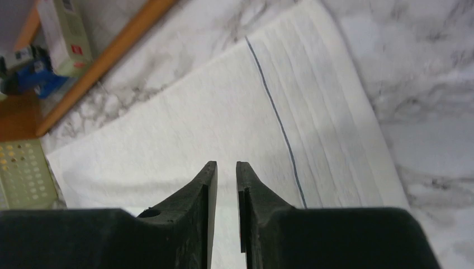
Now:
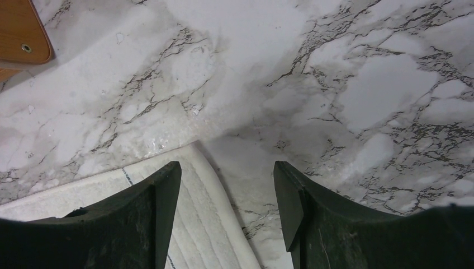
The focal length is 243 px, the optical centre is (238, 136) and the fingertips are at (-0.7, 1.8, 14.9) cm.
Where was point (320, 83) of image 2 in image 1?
out of view
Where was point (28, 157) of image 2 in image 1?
[174, 74]
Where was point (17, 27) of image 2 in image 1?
out of view
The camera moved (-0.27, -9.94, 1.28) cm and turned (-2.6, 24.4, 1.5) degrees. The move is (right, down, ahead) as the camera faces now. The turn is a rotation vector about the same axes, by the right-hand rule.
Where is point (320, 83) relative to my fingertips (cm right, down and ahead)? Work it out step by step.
In image 1: out of view, so can't triangulate
Estimated depth ≈ 15.7 cm
Right of the camera = (x − centre x) × depth ÷ focal length = (320 − 238) × 15.7 ÷ 243 = 5.3 cm
Down from the camera = (y − centre y) × depth ÷ focal length = (83 − 136) × 15.7 ÷ 243 = -3.4 cm
Offset = (right, down, depth) − fingertips = (5.3, -3.4, 15.7) − (-0.7, 1.8, 14.9) = (6.0, -5.2, 0.8) cm
Between the fingers? no
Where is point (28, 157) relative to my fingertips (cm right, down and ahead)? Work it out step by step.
In image 1: (174, 74)
Lens distortion: small
Corrected for the turn = (174, 74) rotated by (2.6, -24.4, -1.5) degrees = (35, 48)
Disparity in y = 48 − 157 = -109 px
Pixels from centre = 48 − 136 = -88 px
Depth = (focal length × move down − pixels from centre × move ahead) ÷ disparity = (243 × (-9.94) − (-88) × 1.28) ÷ (-109) = (-2415.42 − (-112.64)) ÷ (-109) = -2302.78 ÷ (-109) = 21.1 cm
Right of the camera ≈ -18.5 cm
Down from the camera ≈ 1.9 cm
Offset = (right, down, depth) − fingertips = (-18.5, 1.9, 21.1) − (-0.7, 1.8, 14.9) = (-17.8, 0.1, 6.2) cm
Between the fingers? no
